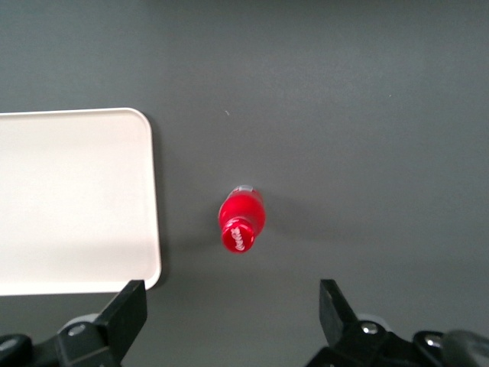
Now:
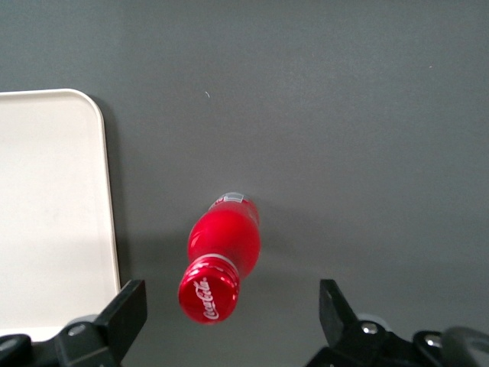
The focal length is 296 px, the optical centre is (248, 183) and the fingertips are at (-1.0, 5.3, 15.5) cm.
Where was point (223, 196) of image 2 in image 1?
[237, 187]
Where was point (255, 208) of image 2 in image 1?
[261, 197]
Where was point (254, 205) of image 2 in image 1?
[260, 194]
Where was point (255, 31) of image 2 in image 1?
[263, 68]
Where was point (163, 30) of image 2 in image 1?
[195, 66]
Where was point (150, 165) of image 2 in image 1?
[184, 164]
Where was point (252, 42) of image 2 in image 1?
[260, 75]
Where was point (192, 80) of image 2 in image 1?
[215, 102]
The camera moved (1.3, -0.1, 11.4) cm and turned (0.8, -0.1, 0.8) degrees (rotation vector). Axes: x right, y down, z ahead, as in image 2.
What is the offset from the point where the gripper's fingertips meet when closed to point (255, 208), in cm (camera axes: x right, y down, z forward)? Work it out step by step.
Same point in image 1: (261, 197)
Lens distortion: small
Without the rotation = (261, 197) rotated by (-0.8, 0.1, -0.8) degrees = (262, 201)
Shift in x = 262 - 255 = 7 px, too small to triangulate
Depth by eye ≈ 30.9 cm
Right of the camera = (x - centre x) * depth / focal length = (255 - 248) * 30.9 / 296 = 0.7 cm
Down from the camera = (y - centre y) * depth / focal length = (208 - 183) * 30.9 / 296 = 2.6 cm
From the fingertips = (right, down, depth) - fingertips = (0.7, 2.6, 30.9) - (-1.0, 5.3, 15.5) = (1.7, -2.7, 15.4) cm
Between the fingers? no
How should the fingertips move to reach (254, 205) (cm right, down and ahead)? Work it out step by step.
Same point in image 1: (260, 194)
Lens distortion: small
Without the rotation = (260, 194) rotated by (-0.8, 0.1, -0.8) degrees = (261, 198)
Shift in x = 261 - 254 = 7 px, too small to triangulate
Depth by eye ≈ 30.6 cm
Right of the camera = (x - centre x) * depth / focal length = (254 - 248) * 30.6 / 296 = 0.6 cm
Down from the camera = (y - centre y) * depth / focal length = (205 - 183) * 30.6 / 296 = 2.3 cm
From the fingertips = (right, down, depth) - fingertips = (0.6, 2.3, 30.6) - (-1.0, 5.3, 15.5) = (1.6, -3.0, 15.1) cm
Between the fingers? no
